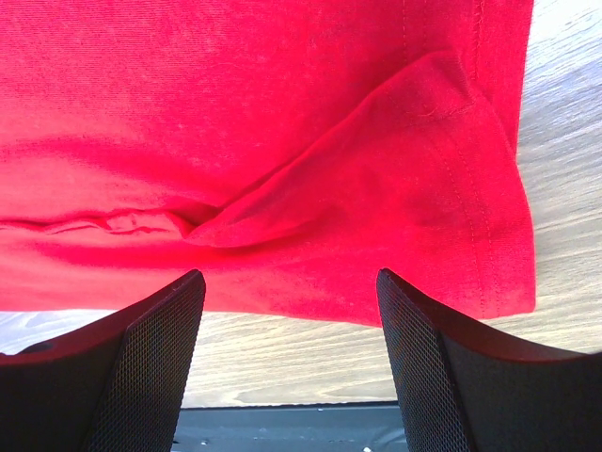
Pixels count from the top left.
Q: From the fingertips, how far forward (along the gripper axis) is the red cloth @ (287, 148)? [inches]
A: About 1.6in.
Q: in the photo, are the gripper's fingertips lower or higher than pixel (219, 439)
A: Higher.
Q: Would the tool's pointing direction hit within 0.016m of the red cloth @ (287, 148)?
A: No
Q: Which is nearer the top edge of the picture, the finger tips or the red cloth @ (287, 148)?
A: The red cloth @ (287, 148).
